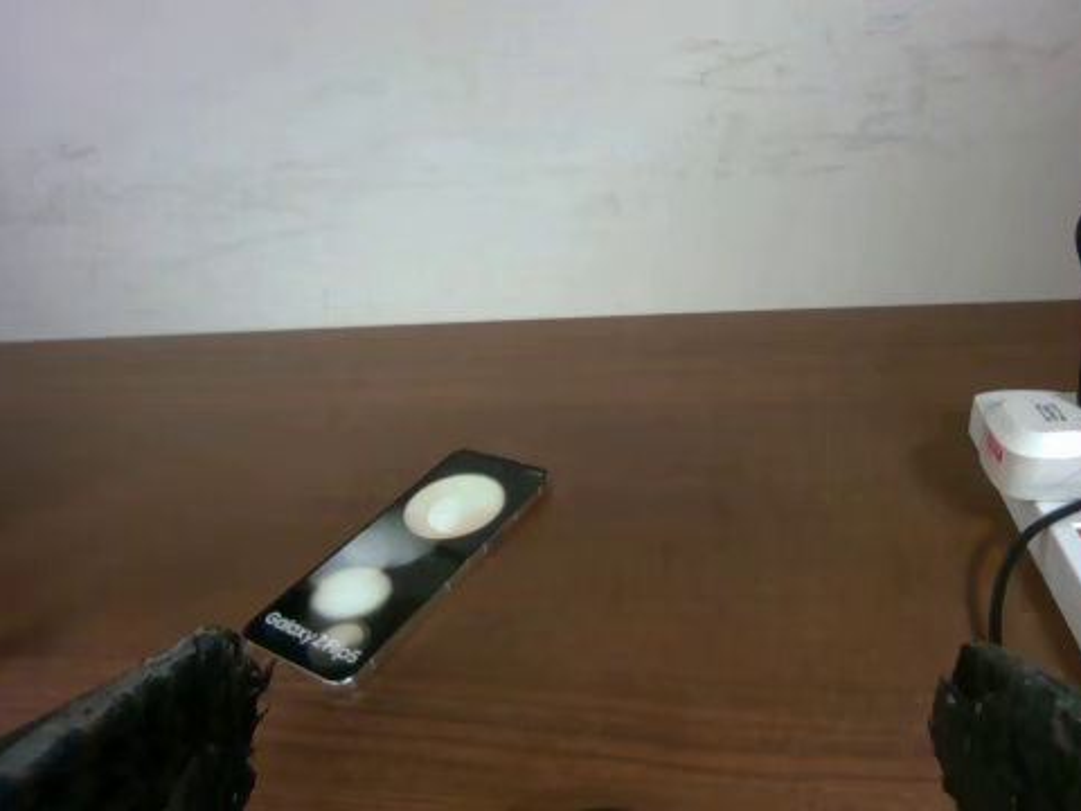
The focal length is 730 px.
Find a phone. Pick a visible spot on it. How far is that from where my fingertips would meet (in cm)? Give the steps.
Where the fingertips would meet: pixel (602, 671), depth ≈ 9.5 cm
Phone: pixel (332, 622), depth ≈ 33.6 cm
Forward = object depth − fingertip depth = 33.6 − 9.5 = 24.1 cm
Right of the fingertips ≈ -12.5 cm
Down from the fingertips ≈ 6.7 cm
Total distance = √(forward² + right² + down²) = √(24.1² + (-12.5)² + 6.7²) = 28.0 cm
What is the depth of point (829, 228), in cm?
57.0
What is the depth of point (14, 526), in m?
0.438
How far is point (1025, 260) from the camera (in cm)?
56.3
